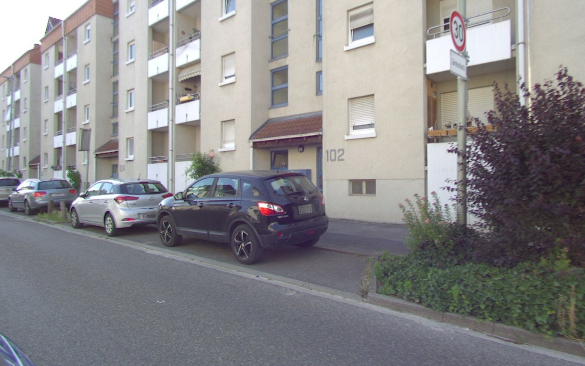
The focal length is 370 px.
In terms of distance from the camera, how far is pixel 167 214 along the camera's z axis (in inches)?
343

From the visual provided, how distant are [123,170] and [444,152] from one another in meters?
19.0

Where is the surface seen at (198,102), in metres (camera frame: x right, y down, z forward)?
(-4.30, -3.59, 17.28)

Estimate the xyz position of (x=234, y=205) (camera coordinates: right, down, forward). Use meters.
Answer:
(-1.01, 0.39, 6.72)

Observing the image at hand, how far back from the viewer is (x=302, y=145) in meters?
14.2

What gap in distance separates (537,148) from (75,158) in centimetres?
3251

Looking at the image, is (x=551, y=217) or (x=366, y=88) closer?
(x=551, y=217)

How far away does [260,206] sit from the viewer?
6230 millimetres

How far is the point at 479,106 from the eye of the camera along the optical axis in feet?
33.3

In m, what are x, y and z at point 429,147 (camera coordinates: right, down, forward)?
(3.67, -0.91, 9.76)

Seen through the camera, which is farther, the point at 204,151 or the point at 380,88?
the point at 204,151

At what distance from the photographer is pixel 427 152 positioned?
9.83 metres

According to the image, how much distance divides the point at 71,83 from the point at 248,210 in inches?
1166

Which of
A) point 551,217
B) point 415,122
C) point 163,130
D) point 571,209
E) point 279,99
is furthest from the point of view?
point 163,130

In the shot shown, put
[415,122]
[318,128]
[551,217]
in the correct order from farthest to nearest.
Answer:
1. [318,128]
2. [415,122]
3. [551,217]

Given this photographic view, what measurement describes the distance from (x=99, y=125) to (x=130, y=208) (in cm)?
1872

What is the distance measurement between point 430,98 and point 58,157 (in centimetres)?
3162

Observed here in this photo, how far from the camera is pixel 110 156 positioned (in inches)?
949

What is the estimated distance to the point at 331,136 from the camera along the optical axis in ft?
39.5

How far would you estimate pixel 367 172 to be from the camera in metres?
11.1

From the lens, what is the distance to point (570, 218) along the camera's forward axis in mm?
3767

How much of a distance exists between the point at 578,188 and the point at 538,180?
0.68 meters
